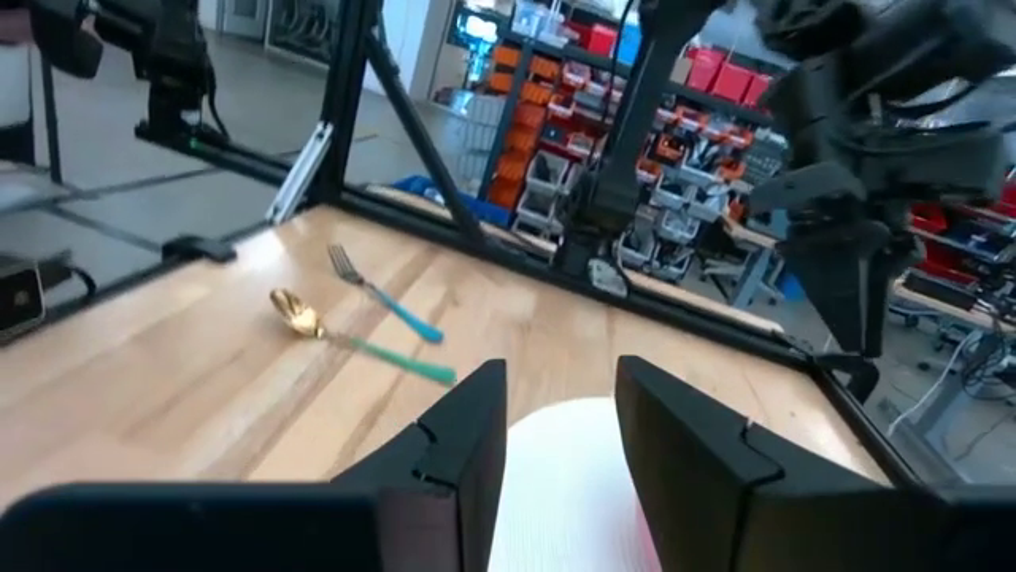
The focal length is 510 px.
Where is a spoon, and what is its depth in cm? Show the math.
Pixel: (302, 318)
Edge pixels: (271, 302), (443, 384)
Apparent size = √((443 − 271)² + (384 − 302)²) = 191 px
Actual size ≈ 16.1 cm
Distance = focal length × actual size ÷ apparent size = 510 × 16.1 ÷ 191 = 43.0 cm
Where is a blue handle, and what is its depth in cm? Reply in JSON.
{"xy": [432, 334], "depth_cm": 49.8}
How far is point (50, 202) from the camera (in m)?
2.256
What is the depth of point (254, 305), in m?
0.450
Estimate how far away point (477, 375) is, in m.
0.094
